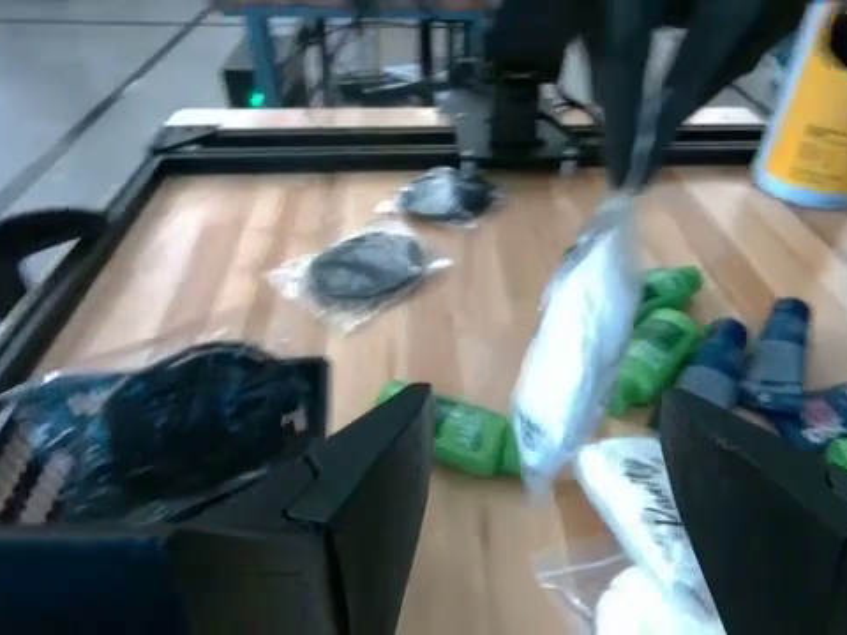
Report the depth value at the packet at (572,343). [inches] 6.3
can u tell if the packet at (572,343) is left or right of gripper right
